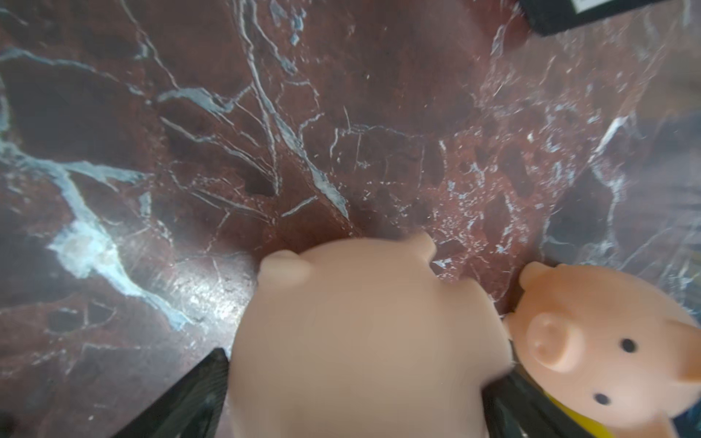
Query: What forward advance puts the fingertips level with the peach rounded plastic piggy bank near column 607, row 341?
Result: 42 mm
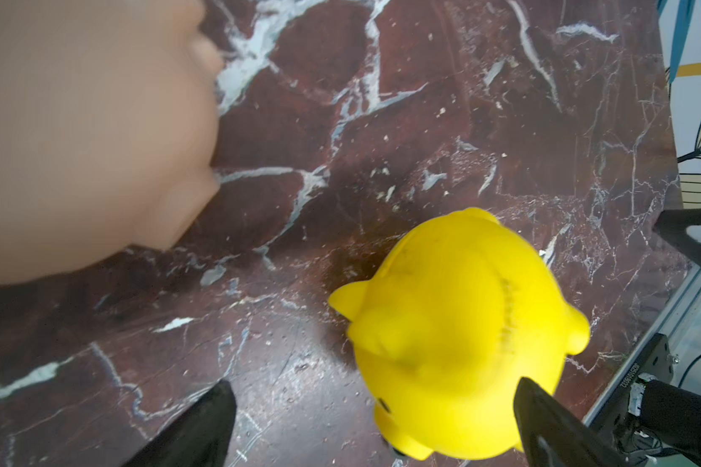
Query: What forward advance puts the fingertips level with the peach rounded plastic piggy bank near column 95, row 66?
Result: 8 mm
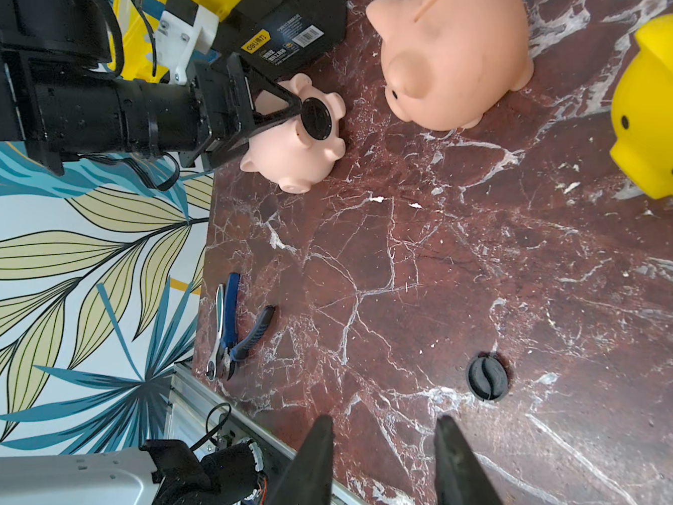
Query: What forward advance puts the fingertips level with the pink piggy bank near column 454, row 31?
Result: 203 mm
